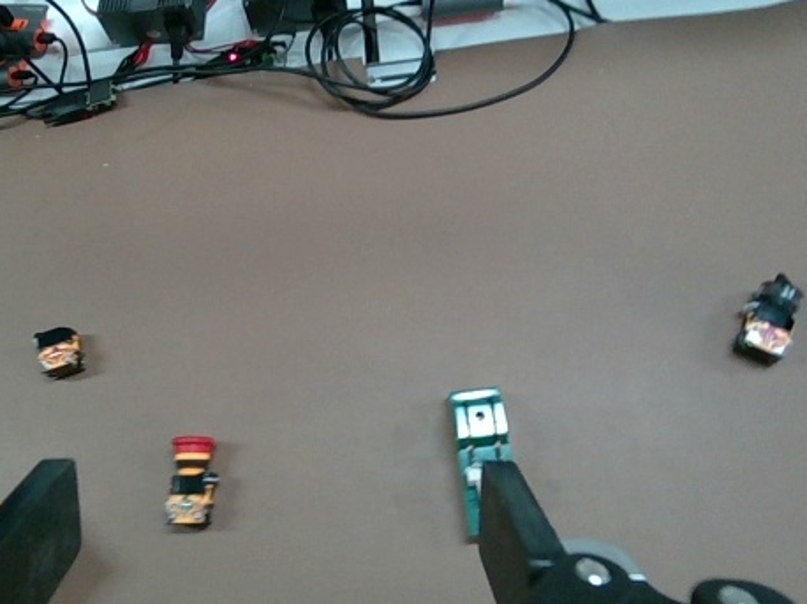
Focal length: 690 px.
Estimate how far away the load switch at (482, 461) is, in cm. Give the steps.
Real size ≈ 4.5 cm
Edges: (458, 465), (512, 458)
Size in pixels = sqrt((512 - 458)^2 + (465 - 458)^2) = 54 px
Depth = focal length * real size / size in pixels = 690 * 4.5 / 54 = 57.5 cm
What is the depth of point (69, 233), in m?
0.751
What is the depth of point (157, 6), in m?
0.809
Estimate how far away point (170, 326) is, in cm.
68.7
